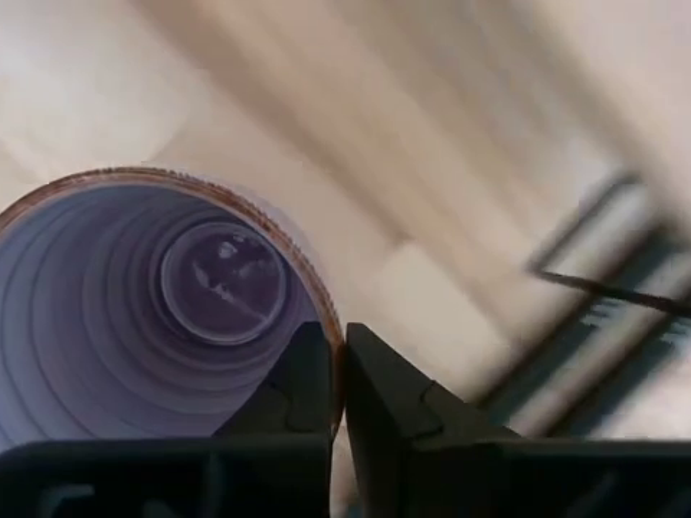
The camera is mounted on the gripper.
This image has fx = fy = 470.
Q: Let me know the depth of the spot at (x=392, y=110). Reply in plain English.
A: That's 29.3 cm.
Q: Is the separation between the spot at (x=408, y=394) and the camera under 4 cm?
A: no
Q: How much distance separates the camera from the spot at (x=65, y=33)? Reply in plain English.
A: 25.0 cm, roughly.
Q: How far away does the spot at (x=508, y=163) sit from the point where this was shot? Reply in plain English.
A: It's roughly 31.2 cm from the lens.
